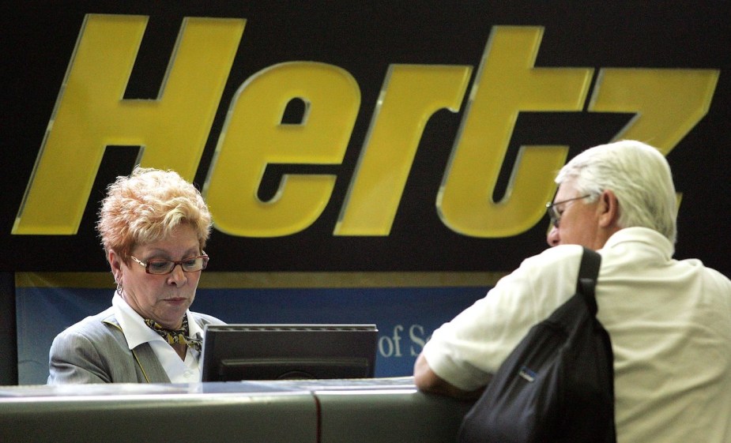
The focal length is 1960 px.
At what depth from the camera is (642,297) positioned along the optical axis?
12.9 feet

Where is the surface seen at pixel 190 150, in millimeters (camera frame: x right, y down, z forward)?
(-860, -349, 9609)

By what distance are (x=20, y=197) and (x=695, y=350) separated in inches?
224

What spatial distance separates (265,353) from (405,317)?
19.3 ft

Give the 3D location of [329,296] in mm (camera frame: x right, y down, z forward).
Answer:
(-184, 389, 10164)

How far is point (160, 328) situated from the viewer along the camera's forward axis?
6.16m

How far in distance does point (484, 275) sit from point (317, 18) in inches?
72.9

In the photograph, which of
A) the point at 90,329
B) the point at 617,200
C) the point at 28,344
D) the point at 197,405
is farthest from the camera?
the point at 28,344

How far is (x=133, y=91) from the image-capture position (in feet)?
30.7

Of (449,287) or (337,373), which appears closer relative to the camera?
(337,373)

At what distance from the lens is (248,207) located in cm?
988

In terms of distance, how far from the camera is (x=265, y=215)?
32.6ft

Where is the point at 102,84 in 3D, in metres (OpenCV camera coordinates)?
(-1.23, -0.64, 9.18)

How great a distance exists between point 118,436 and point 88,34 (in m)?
5.97

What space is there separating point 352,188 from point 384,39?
0.81 metres

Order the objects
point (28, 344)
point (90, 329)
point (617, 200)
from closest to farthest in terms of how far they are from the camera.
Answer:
point (617, 200) < point (90, 329) < point (28, 344)

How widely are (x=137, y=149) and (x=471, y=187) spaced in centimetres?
193

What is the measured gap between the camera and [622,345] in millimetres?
3854

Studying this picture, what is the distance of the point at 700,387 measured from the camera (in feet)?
12.9

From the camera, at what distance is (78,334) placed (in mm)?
5730

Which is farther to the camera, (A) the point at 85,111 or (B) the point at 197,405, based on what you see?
(A) the point at 85,111

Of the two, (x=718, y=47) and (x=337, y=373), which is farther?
(x=718, y=47)

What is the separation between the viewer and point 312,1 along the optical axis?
9570 mm
